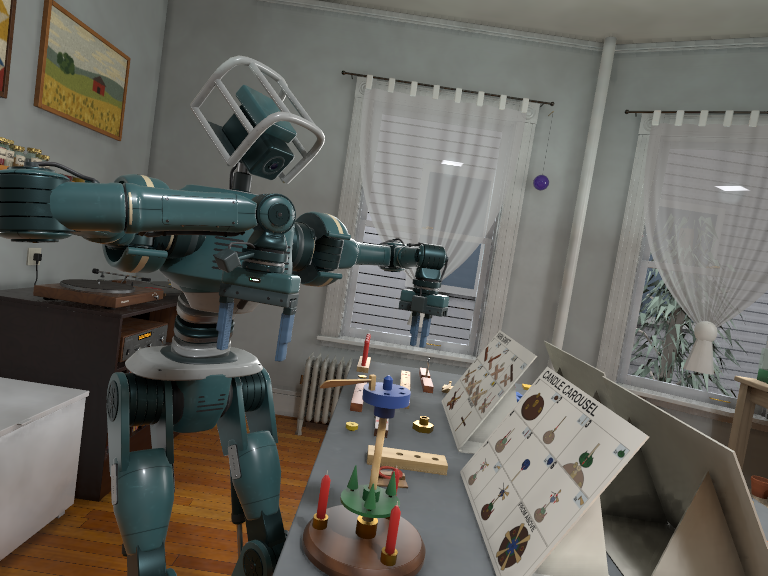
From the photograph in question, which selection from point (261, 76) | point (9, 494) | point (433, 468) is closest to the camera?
point (261, 76)

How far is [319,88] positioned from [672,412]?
3016mm

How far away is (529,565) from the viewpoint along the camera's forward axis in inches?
27.97

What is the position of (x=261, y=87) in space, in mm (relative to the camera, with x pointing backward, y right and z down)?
(-3335, -803, -1314)

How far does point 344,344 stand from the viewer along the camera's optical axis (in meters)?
3.418

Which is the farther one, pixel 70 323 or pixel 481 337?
pixel 481 337

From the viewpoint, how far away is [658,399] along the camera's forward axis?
3093 mm

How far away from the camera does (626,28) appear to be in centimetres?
304.5

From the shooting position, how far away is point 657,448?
93.4 cm

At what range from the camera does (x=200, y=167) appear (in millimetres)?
3375

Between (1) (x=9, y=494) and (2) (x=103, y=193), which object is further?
(1) (x=9, y=494)

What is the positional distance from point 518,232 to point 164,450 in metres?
2.756

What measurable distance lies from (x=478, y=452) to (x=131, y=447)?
1898mm

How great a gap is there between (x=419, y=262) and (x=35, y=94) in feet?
6.944

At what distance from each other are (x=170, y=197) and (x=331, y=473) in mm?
632

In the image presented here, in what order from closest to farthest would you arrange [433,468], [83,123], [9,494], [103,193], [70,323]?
[103,193], [433,468], [9,494], [70,323], [83,123]

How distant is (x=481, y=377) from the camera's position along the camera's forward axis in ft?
4.848

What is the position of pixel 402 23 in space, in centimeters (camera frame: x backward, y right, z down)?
(-329.3, 12.0, -171.2)

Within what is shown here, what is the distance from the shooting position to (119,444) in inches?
40.45

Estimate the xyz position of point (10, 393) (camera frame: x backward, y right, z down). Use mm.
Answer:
(-1854, -1361, 384)

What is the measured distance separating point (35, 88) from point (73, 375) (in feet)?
4.246

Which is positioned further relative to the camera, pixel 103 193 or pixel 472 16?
pixel 472 16

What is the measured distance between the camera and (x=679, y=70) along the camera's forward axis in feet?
10.207
